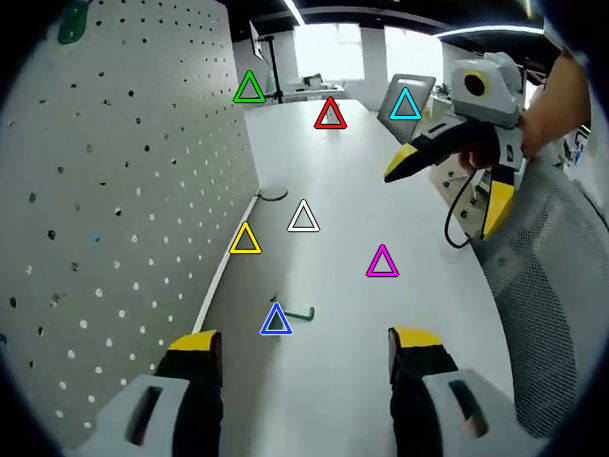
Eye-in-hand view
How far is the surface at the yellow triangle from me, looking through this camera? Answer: around 30 cm
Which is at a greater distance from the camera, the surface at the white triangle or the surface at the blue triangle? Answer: the surface at the white triangle
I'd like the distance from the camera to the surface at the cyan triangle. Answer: around 76 cm
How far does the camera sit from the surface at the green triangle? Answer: around 413 cm
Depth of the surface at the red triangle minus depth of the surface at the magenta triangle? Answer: around 55 cm
